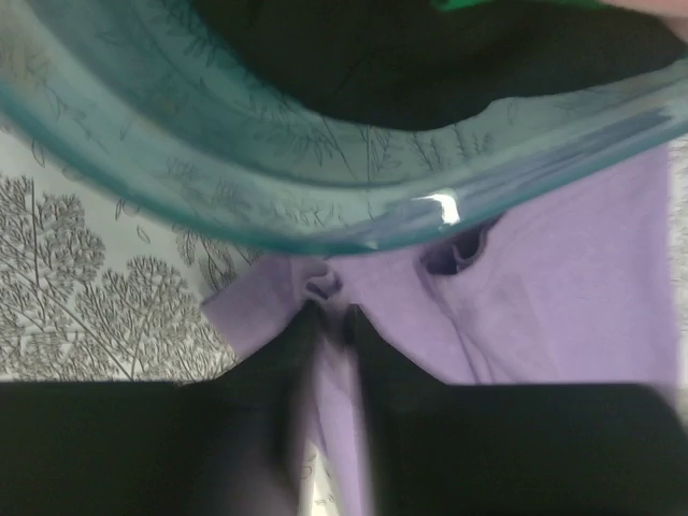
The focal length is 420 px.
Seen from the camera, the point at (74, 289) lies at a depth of 6 in.
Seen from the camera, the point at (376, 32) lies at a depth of 4 in.
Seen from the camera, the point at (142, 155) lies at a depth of 6 in.
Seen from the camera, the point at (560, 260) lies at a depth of 8 in.
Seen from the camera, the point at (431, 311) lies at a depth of 8 in.
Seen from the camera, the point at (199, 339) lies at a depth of 7 in.
